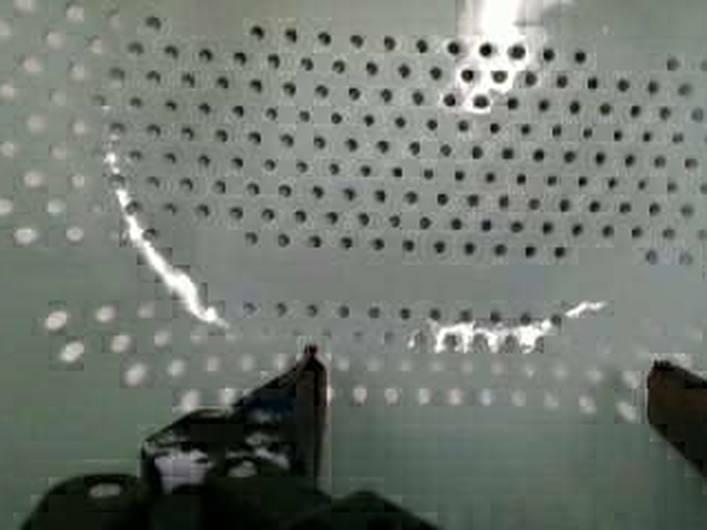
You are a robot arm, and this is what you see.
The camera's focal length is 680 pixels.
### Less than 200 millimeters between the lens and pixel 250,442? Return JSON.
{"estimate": true}

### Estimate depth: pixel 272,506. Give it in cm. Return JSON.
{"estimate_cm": 9.4}

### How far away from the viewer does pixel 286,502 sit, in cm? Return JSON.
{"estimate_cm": 9.5}

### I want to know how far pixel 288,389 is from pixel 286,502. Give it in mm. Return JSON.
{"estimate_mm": 42}

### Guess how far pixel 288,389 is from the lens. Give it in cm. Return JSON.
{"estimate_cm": 13.6}

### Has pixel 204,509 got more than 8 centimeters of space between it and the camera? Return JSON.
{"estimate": true}

